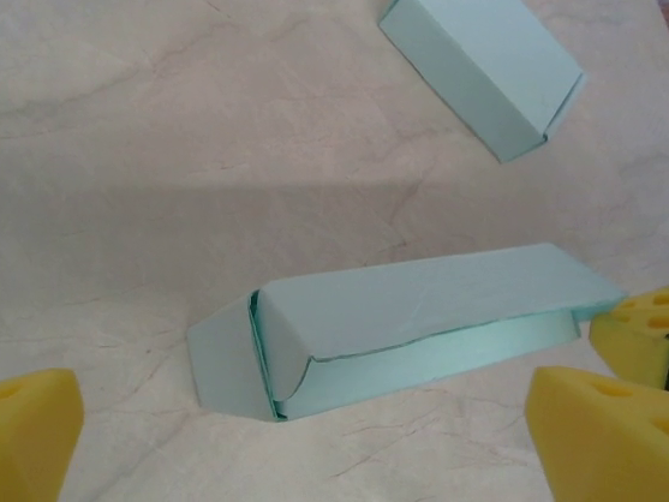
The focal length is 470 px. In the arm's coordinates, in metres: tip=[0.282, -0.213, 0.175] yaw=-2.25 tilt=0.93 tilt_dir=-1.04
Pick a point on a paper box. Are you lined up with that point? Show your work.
Paper box: at (414, 328)
Spot straight below the gripper: (160, 402)
Offset right in the image: about 0.053 m
Offset up in the image: about 0.021 m
Image right, in the arm's axes = (cos(yaw), sin(yaw)) = (cos(-2.25), sin(-2.25)) = (-0.628, -0.778)
Image up, in the arm's axes = (-sin(yaw), cos(yaw)) = (0.778, -0.628)
Move = offset right * image right + offset up * image up = 0.053 * (-0.628, -0.778) + 0.021 * (0.778, -0.628) = (-0.017, -0.054) m
New position = tip + move = (0.282, -0.213) + (-0.017, -0.054) = (0.265, -0.267) m
Distance to move = sqrt((-0.017)^2 + (-0.054)^2) = 0.057 m
Lined up (within 0.02 m)? 0.057 >= 0.02, so no
